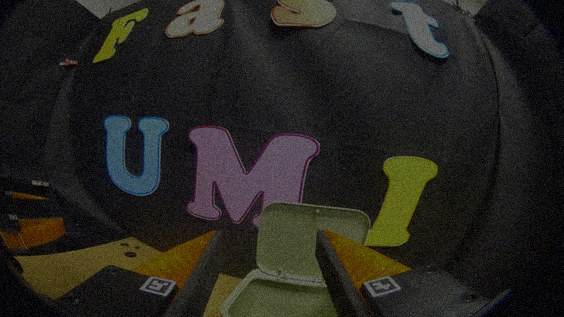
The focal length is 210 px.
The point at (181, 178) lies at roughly 551 millimeters from the camera.
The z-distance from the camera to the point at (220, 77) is 504 millimeters.
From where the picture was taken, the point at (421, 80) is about 424 millimeters away.
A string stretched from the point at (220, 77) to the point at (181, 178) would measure 340 millimeters.
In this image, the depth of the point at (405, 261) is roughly 485 millimeters.
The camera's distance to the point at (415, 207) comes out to 455 millimeters.
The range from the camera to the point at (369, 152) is 465 millimeters.
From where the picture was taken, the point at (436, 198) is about 443 millimeters away.
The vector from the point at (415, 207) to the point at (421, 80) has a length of 381 millimeters.
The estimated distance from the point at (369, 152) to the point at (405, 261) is 422 millimeters.
